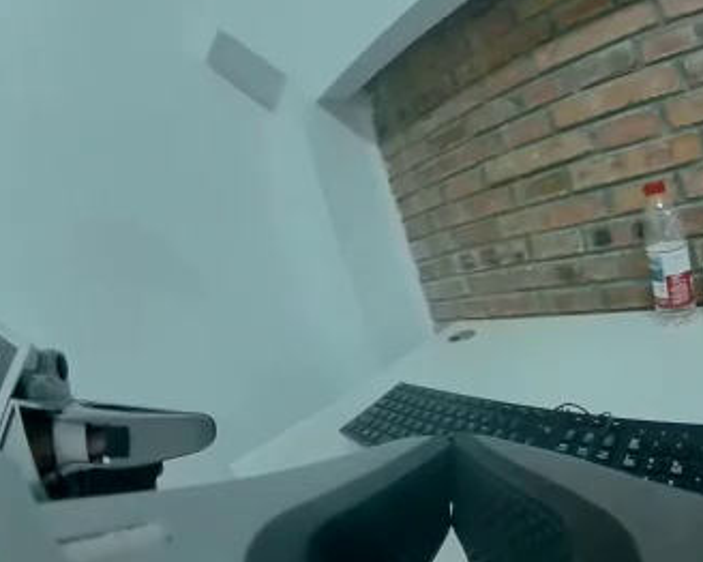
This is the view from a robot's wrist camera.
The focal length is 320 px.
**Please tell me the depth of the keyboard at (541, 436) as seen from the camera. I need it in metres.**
0.250 m

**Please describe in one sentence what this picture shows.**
A camera mounted near a gripper looks over a white desk holding a keyboard and a plastic bottle, with a brick-patterned wall and a plain pale wall behind it.

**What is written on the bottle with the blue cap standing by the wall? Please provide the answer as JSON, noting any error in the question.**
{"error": "The bottle's cap is red, not blue.", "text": "The writing on the label is not legible."}

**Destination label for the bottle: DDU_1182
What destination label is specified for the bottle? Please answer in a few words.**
DDU_1182

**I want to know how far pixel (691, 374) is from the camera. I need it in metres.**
0.228 m

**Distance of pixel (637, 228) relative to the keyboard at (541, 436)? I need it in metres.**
0.408 m

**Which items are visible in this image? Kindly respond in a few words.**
Bottle, keyboard, white desk, brick-patterned wall, gripper jaws.

